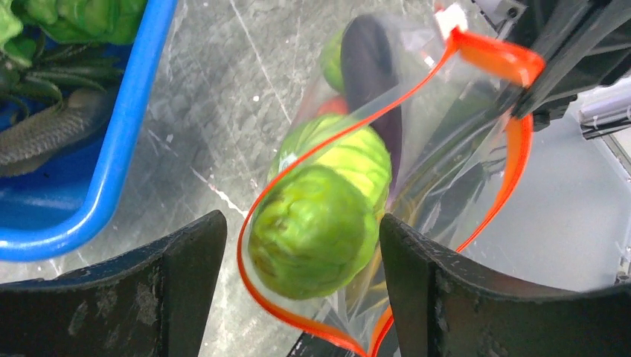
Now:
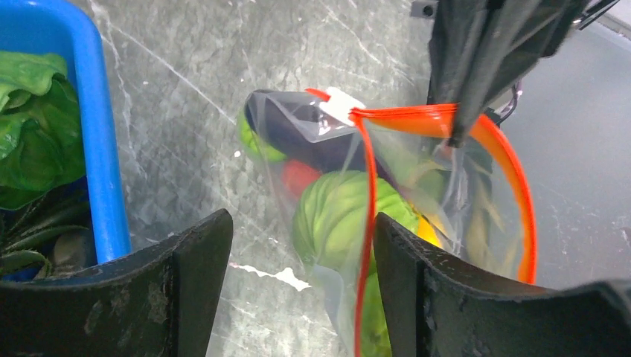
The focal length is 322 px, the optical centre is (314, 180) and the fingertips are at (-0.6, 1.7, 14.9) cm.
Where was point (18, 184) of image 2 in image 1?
[76, 19]
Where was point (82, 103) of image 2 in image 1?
out of view
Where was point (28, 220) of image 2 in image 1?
[61, 60]
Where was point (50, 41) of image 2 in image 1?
out of view
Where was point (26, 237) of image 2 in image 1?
[53, 73]
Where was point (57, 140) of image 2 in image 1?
[119, 2]
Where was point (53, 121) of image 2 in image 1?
out of view
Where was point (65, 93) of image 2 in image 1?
out of view
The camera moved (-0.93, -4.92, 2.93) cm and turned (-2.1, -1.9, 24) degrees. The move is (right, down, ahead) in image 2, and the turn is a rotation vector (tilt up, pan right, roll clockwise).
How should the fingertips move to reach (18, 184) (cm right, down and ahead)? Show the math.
Same point in image 1: (76, 19)
Lens distortion: small
Without the rotation = (76, 19) rotated by (2.1, 1.9, -24) degrees = (43, 117)
Disparity in y = 117 - 184 = -67 px
Pixels from centre = 117 - 180 = -63 px
Depth = (focal length · move down - pixels from centre · move ahead) / disparity = (322 · (-4.92) - (-63) · 2.93) / (-67) = (-1584.24 - (-184.59)) / (-67) = -1399.65 / (-67) = 20.9 cm
Right of the camera ≈ -19.5 cm
Down from the camera ≈ 0.2 cm
From the fingertips = (right, down, depth) - fingertips = (-19.5, 0.2, 20.9) - (-0.6, 1.7, 14.9) = (-18.9, -1.5, 6.0) cm
Would the fingertips close on that exact spot? no
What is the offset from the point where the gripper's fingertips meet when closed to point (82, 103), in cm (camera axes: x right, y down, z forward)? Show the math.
Same point in image 1: out of view, so can't triangulate
Estimated depth ≈ 21.7 cm
Right of the camera ≈ -15.9 cm
Down from the camera ≈ -5.3 cm
From the fingertips = (right, down, depth) - fingertips = (-15.9, -5.3, 21.7) - (-0.6, 1.7, 14.9) = (-15.3, -7.0, 6.8) cm
Would the fingertips close on that exact spot? no
